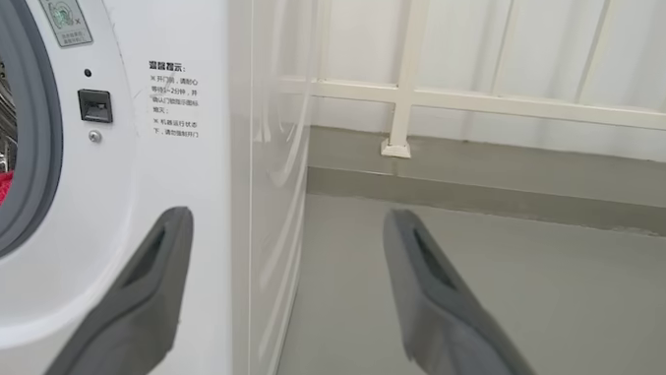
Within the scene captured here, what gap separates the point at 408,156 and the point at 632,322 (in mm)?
600

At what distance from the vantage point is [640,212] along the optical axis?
1.157m

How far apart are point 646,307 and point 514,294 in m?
0.239

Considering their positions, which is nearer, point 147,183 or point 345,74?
point 147,183

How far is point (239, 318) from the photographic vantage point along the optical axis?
0.380 m

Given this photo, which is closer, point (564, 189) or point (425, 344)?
point (425, 344)

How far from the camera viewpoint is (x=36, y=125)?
1.027ft

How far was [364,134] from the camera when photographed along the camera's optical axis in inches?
56.01

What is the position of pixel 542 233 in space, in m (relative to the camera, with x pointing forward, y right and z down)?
(1.145, 0.465, 0.104)

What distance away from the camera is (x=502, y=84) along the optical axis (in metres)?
1.240

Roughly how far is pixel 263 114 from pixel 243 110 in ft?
0.192

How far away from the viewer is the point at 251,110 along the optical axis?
33.0 cm

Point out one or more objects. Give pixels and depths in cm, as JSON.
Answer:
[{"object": "white railing", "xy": [528, 106], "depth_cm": 122.5}]

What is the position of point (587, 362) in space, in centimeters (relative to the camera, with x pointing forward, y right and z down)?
(80.9, 39.9, 27.7)

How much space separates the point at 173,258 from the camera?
3.55 inches

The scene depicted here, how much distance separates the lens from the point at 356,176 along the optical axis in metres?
1.212

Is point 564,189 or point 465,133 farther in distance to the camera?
point 465,133

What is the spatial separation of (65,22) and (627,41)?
4.201 feet
